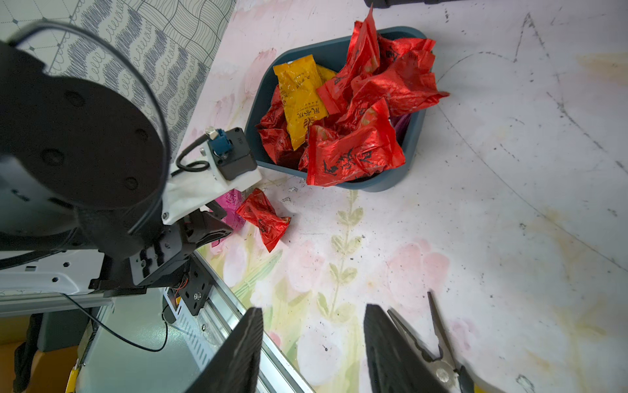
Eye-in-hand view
How far off are the gripper fingertips from the outermost red packet at <256, 210>?
0.244 meters
